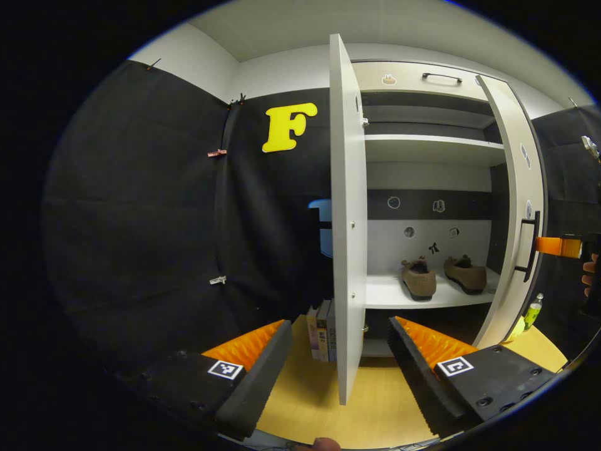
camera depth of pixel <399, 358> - 9.0cm
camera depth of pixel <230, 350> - 9.1cm
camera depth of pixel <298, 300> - 102.2cm
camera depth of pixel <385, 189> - 63.5cm
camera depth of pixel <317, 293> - 100.2cm
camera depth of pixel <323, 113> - 93.5cm
